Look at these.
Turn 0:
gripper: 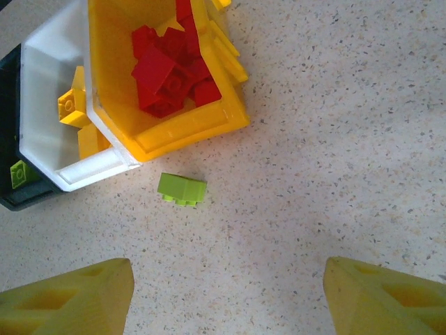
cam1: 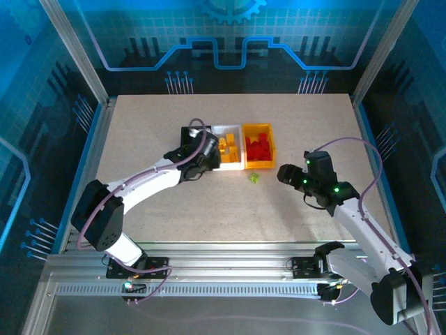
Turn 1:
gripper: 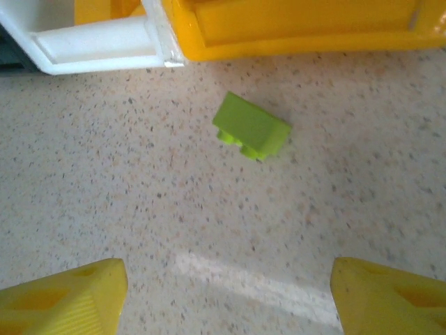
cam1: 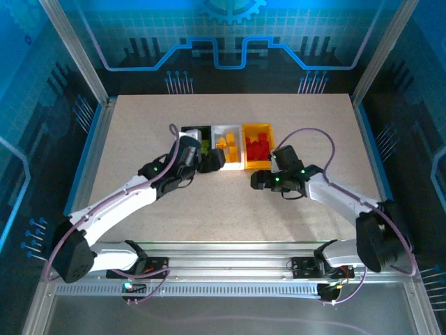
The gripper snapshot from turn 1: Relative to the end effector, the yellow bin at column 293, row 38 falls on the right.
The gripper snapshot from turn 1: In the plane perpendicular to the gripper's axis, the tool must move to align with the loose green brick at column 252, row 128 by 1.2 centimetres to the right and 3.1 centimetres up.
